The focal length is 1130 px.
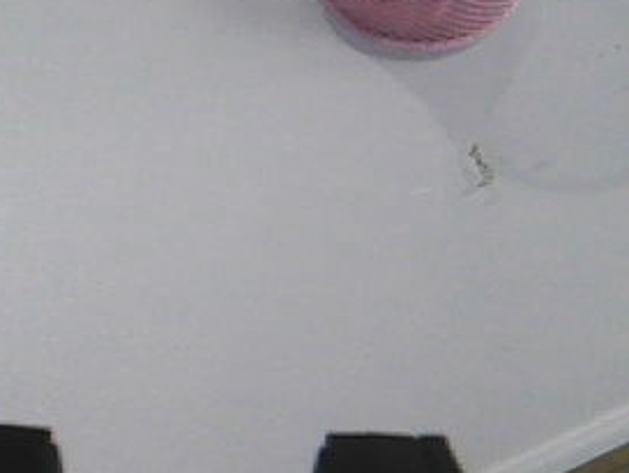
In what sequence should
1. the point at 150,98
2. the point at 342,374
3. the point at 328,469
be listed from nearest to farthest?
the point at 328,469 < the point at 342,374 < the point at 150,98

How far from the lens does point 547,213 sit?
39.0 cm

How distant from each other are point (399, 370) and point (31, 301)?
12.1cm

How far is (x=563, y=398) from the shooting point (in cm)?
36.0

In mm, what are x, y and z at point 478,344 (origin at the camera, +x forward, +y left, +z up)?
(366, -51, -34)

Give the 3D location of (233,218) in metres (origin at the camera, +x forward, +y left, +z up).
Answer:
(0.381, 0.027, 0.006)

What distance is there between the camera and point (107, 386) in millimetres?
349

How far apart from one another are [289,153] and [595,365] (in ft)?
0.399

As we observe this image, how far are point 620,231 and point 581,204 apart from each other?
15 millimetres

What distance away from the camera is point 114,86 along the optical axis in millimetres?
403

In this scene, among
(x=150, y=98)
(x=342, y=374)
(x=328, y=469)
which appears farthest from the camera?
(x=150, y=98)

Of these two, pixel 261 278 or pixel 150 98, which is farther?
pixel 150 98

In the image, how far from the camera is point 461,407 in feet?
1.167

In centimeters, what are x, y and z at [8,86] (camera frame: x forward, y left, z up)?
(39.9, 11.0, 5.4)

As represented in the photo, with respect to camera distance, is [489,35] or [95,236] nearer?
[95,236]

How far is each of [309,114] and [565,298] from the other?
0.107m

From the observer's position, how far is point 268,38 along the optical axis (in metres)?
0.417

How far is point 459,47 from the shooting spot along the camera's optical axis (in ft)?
1.373

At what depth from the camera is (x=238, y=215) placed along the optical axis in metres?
0.381

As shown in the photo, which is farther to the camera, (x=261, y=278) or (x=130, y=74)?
(x=130, y=74)

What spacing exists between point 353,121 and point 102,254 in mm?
101

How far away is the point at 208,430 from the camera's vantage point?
1.134 feet

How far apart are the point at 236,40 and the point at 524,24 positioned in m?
0.106
